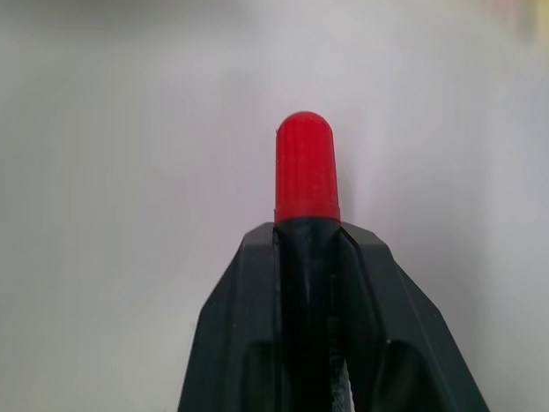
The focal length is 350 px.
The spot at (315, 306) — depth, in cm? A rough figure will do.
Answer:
7cm
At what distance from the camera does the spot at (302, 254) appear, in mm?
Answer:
78mm
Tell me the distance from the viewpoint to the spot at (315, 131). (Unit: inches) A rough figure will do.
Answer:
4in
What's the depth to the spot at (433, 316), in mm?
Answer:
62mm
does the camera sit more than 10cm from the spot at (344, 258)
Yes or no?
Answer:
no
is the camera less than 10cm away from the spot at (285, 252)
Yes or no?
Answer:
yes
